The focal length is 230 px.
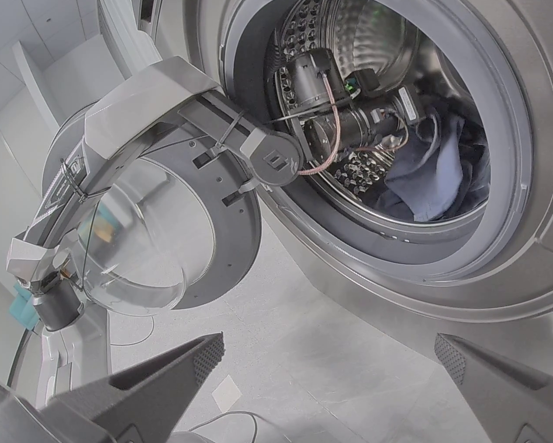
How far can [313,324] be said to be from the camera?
598 mm

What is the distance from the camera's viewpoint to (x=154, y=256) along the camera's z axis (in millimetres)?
445

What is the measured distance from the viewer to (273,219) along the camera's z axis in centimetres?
45.9

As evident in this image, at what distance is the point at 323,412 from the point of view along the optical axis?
40.9cm

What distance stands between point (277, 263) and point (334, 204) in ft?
1.794

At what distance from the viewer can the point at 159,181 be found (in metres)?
0.356

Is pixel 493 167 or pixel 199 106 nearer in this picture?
pixel 493 167

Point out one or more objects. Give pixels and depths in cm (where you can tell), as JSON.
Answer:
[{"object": "open door", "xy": [167, 236], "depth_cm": 41.7}, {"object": "drum", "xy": [340, 34]}, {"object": "dark blue garment", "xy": [429, 171], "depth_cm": 28.5}]

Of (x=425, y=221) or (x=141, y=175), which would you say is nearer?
(x=425, y=221)

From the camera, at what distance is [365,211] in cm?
34.3

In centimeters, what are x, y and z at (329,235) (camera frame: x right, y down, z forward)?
(7.8, 2.0, 33.1)

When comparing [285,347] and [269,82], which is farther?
[285,347]

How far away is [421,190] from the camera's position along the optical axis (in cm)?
28.3

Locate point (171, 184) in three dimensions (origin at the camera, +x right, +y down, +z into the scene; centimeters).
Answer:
(-17.1, -5.9, 36.1)

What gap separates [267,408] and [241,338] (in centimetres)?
24.8

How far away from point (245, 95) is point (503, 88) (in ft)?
0.867

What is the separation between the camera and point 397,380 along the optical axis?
37.6 centimetres

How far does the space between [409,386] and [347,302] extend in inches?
9.34
